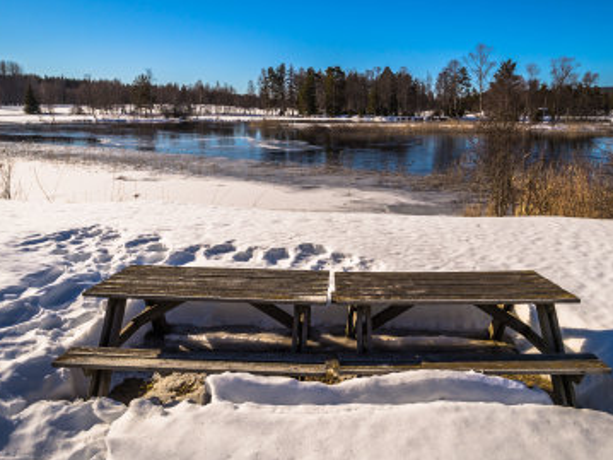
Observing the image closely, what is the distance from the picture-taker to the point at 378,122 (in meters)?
64.4

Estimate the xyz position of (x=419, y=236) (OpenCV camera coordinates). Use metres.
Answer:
(1.80, 0.09, 6.31)

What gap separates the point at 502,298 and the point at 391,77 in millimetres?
81434

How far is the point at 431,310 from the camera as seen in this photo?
161 inches

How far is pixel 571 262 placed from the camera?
5011 mm

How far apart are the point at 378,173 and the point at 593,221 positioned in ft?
39.0

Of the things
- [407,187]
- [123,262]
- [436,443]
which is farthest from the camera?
[407,187]

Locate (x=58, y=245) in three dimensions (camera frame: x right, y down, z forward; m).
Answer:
(-3.28, 0.19, 5.69)

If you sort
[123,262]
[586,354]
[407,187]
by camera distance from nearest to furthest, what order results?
1. [586,354]
2. [123,262]
3. [407,187]

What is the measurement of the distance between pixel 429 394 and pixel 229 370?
1.31 metres

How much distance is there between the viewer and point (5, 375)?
9.78 ft

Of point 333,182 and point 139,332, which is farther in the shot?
point 333,182

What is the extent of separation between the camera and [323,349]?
11.8 ft

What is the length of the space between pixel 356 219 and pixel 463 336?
3737 millimetres

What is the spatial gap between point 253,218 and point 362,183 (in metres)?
8.97

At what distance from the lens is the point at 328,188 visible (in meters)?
14.3

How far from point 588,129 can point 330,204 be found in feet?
155

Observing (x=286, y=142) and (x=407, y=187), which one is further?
(x=286, y=142)

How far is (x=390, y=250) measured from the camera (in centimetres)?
562

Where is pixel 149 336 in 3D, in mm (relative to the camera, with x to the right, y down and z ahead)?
(-1478, 998, 4054)

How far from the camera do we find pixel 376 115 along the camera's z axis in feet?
252

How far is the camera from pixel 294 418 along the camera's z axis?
7.69 ft

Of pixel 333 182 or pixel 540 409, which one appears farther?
pixel 333 182
